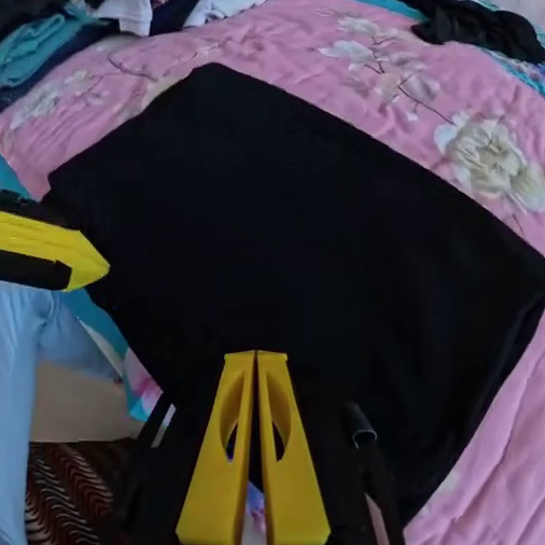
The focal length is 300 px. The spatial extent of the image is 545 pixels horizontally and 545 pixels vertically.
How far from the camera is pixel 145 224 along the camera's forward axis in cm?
25.5

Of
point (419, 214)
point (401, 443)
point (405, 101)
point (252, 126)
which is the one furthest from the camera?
point (405, 101)

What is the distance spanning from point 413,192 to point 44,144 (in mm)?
488

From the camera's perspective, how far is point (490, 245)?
9.17 inches

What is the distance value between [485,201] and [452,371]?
8.37 inches

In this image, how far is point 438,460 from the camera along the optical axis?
6.46 inches

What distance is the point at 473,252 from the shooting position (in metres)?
0.232

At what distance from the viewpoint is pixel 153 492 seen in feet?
0.173

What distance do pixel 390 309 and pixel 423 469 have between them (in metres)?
0.117

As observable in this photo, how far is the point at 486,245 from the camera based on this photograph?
234mm

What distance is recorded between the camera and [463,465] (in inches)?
6.80

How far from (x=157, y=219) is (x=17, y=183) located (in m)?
0.330

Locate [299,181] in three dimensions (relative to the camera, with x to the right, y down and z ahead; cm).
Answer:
(2.5, -8.2, 27.1)

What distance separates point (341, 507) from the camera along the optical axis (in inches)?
2.06

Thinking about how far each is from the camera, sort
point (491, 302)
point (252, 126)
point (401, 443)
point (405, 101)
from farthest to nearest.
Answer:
point (405, 101) > point (252, 126) > point (491, 302) > point (401, 443)

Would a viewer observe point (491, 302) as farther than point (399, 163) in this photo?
No

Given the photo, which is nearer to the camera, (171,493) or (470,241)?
(171,493)

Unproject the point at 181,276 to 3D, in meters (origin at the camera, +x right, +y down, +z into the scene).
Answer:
(-0.071, 0.001, 0.232)

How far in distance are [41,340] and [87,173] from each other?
286mm

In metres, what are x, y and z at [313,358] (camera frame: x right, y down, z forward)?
(0.029, 0.057, 0.200)

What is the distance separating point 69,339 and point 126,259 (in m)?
0.322

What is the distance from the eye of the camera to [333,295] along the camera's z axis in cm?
22.0

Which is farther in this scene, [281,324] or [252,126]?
[252,126]
